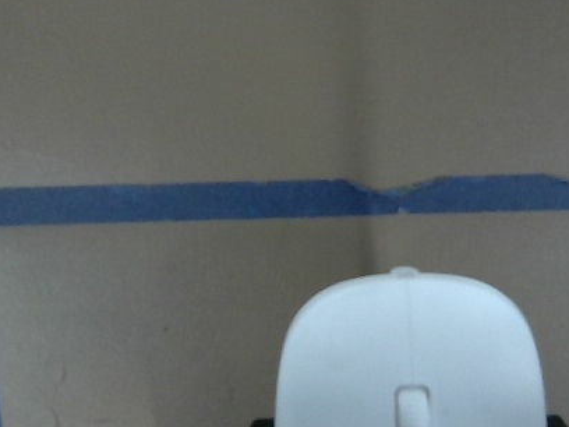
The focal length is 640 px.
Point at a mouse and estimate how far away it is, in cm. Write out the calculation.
Pixel: (412, 412)
Edges: (275, 409), (544, 409)
Apparent size = 544 - 275 = 269 px
True size ≈ 5.6 cm
Distance = focal length × true size / apparent size = 640 × 5.6 / 269 = 13.3 cm
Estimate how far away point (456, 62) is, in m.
0.17
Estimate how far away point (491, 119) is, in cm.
17.3
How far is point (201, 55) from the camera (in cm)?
16.5
